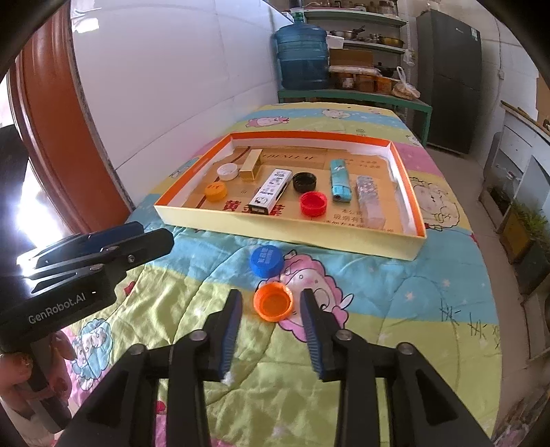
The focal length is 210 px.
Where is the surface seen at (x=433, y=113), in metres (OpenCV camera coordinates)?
(1.464, -1.158, 1.231)

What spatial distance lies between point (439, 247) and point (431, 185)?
0.136 meters

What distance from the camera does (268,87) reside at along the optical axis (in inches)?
30.54

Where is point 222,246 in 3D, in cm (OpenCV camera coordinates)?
(-5.3, 0.6, 21.6)

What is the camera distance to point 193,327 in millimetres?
160

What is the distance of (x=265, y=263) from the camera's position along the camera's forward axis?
0.181 m

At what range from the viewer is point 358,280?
0.559 ft

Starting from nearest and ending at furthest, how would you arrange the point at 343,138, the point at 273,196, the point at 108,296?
the point at 108,296
the point at 273,196
the point at 343,138

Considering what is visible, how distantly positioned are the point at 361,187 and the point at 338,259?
0.098m

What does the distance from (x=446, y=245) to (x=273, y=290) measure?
0.197 metres

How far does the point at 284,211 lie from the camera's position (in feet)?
0.785

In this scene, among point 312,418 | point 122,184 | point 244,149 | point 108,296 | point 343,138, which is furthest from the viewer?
point 244,149

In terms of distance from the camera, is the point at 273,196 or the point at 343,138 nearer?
the point at 273,196

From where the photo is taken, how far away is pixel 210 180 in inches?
11.92

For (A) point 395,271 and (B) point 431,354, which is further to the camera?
(A) point 395,271

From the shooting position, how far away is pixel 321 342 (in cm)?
7.4

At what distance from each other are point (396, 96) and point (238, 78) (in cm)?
80.8

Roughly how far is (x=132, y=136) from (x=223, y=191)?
20.0 cm

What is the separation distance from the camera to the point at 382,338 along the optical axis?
0.134 metres

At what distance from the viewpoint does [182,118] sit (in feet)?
1.183

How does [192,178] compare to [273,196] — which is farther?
[192,178]

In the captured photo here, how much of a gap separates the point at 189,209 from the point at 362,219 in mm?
188

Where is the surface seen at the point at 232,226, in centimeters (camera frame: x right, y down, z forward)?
(-4.2, -1.5, 21.4)
